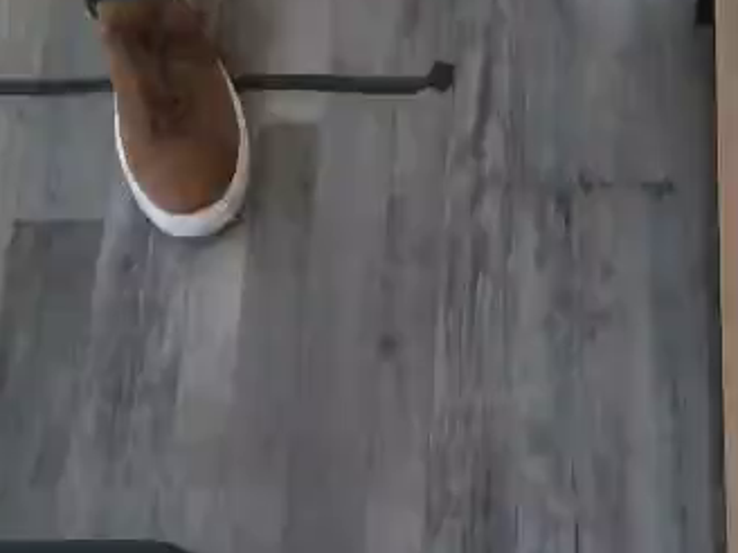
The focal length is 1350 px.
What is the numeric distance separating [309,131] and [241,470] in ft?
1.006

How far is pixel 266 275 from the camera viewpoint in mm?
1131

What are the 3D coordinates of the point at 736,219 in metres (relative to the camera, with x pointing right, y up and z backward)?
(0.269, 0.043, -0.983)

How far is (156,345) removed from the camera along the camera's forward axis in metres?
1.119

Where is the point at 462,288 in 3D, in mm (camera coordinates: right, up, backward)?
(75, -10, -1098)

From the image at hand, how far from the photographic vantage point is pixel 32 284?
45.69 inches

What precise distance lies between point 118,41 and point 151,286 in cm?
20.5

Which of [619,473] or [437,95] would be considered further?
[437,95]

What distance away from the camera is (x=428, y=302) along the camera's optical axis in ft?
3.601

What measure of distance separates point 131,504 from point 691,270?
48.0cm

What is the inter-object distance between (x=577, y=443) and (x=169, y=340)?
13.49 inches

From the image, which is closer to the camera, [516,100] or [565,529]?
[565,529]

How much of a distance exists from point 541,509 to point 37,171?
20.81 inches

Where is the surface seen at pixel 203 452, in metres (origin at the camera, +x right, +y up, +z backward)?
(-0.130, -0.139, -1.073)

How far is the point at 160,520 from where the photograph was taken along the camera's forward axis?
41.55 inches

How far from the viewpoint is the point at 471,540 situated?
39.59 inches

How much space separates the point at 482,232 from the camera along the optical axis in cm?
111.8

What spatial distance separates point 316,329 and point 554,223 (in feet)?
0.701

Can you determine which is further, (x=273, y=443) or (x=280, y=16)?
(x=280, y=16)

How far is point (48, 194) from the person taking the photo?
1196mm

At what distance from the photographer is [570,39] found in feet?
3.915
